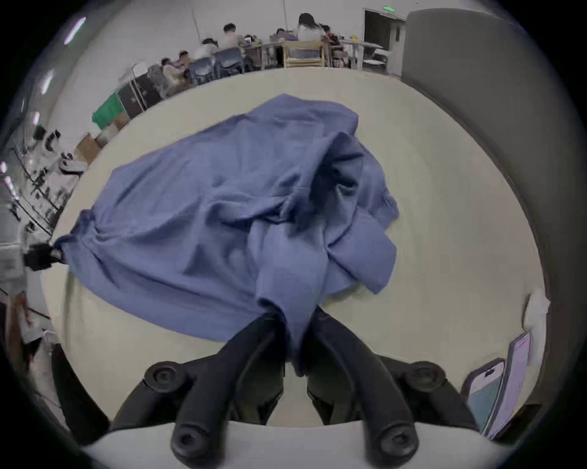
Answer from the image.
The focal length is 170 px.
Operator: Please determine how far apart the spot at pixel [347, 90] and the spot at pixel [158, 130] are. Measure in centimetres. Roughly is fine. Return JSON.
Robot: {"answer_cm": 66}
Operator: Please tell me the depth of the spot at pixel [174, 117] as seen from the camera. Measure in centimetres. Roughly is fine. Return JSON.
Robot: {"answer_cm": 46}
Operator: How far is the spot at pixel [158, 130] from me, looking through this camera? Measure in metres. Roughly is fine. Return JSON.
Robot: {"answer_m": 0.42}
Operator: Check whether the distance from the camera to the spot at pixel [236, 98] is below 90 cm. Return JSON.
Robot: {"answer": true}
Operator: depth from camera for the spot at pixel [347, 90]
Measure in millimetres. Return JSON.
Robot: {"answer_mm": 421}
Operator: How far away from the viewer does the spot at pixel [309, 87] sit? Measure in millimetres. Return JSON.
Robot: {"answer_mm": 439}
